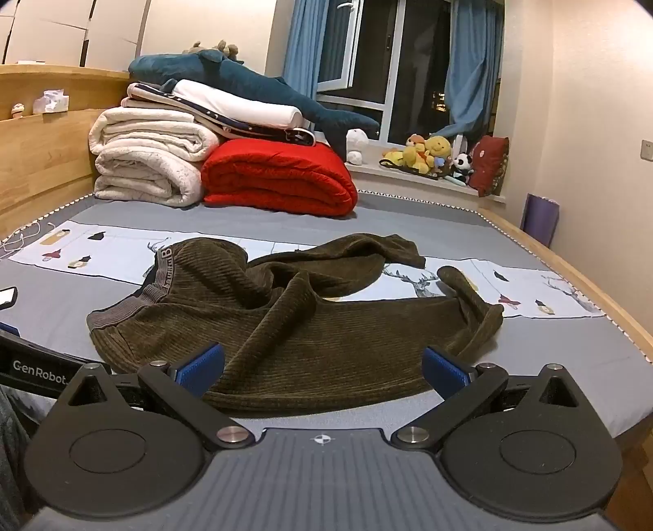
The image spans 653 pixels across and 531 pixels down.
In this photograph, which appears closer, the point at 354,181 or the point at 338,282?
the point at 338,282

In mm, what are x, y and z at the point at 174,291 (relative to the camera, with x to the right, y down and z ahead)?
(-290, 32, 541)

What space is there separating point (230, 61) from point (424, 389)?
141.8cm

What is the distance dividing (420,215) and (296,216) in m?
0.618

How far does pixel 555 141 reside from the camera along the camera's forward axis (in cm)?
132.8

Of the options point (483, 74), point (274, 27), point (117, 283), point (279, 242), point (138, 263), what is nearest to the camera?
point (117, 283)

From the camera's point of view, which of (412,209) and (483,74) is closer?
(412,209)

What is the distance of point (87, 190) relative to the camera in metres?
1.040

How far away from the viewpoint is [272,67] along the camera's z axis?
1.469 metres

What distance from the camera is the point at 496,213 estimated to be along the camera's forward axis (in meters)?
1.655

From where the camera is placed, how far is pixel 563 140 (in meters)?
1.267

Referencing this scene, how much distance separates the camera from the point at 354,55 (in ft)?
4.968

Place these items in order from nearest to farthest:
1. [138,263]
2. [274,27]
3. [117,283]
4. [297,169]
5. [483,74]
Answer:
[117,283] → [138,263] → [297,169] → [274,27] → [483,74]

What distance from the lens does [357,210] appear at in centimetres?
128.0

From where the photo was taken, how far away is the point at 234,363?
1.254ft

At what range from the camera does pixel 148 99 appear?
0.951 m

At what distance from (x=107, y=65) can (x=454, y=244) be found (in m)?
1.881

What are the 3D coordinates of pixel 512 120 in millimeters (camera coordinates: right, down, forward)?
(1149, -940, 1429)

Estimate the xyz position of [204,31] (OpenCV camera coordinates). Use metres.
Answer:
(-0.670, -1.359, 1.205)

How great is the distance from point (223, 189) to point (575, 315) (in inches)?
50.22

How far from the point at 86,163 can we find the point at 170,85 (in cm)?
50.7

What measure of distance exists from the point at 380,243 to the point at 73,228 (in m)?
1.004
